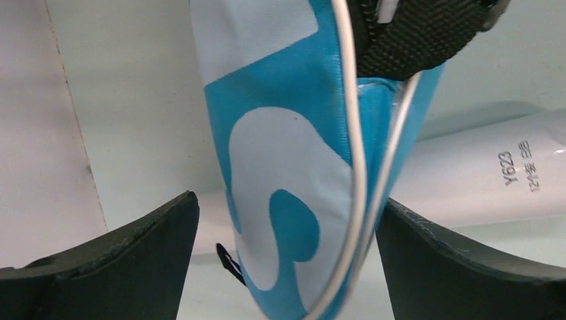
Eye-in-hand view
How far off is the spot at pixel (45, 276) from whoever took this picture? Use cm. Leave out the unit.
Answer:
6.0
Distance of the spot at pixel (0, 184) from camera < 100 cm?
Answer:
yes
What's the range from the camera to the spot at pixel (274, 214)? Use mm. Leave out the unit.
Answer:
119
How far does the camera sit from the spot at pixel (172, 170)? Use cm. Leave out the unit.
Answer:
41.6
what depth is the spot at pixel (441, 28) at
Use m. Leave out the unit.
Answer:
0.079
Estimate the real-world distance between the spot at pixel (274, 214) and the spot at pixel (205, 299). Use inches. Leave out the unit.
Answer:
15.6
